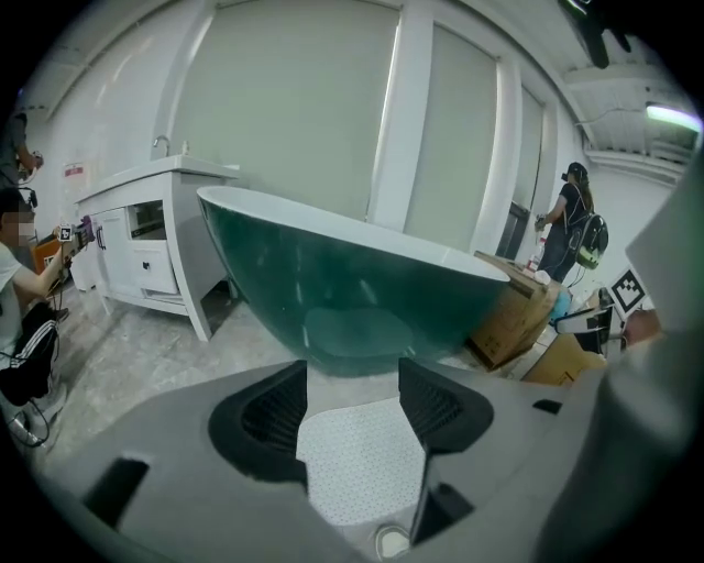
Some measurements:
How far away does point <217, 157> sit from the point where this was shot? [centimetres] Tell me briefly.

Relative to the camera, point <217, 157> sits at a depth of 76.1 centimetres.

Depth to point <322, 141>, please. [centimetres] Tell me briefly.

The estimated depth of point <322, 141> from the camera is 84.7 centimetres.

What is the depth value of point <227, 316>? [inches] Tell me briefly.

From the lens, point <227, 316> is about 32.8 inches away.

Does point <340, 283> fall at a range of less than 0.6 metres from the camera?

yes

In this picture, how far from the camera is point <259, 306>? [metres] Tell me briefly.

Point <259, 306> lies at roughly 0.382 metres from the camera.

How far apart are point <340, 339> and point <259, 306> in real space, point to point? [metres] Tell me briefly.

The actual distance between point <340, 339> and point <259, 306> is close to 0.234 metres.

